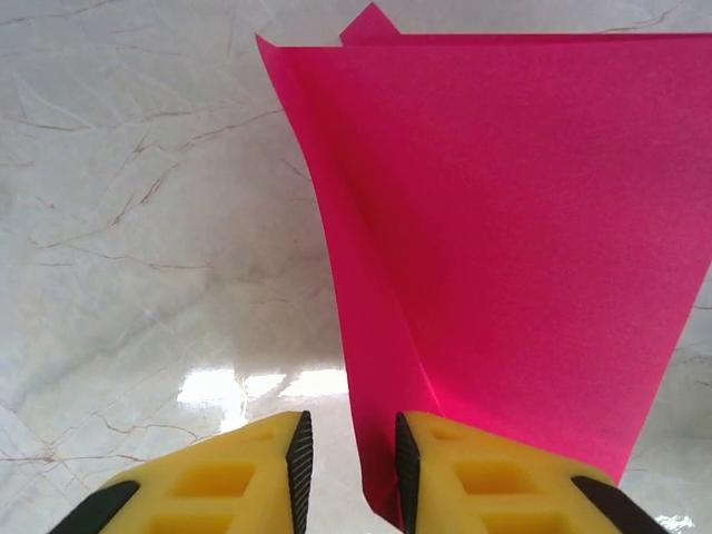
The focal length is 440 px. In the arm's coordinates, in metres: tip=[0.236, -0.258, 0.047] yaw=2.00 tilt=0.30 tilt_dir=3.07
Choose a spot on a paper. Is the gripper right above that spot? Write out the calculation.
Paper: pixel (513, 188)
Spot straight below the gripper: (353, 433)
Error right in the image ≈ 0.048 m
Error up in the image ≈ 0.050 m
Image right, in the arm's axes = (cos(yaw), sin(yaw)) = (cos(2.00), sin(2.00)) = (-0.416, 0.909)
Image up, in the arm's axes = (-sin(yaw), cos(yaw)) = (-0.909, -0.416)
Move = error right × image right + error up × image up = 0.048 × (-0.416, 0.909) + 0.050 × (-0.909, -0.416) = (-0.065, 0.023) m
New position = tip + move = (0.236, -0.258) + (-0.065, 0.023) = (0.171, -0.235) m
Distance to move = √((-0.065)² + 0.023²) = 0.069 m
Lined up (within 0.02 m)? 0.069 ≥ 0.02, so no
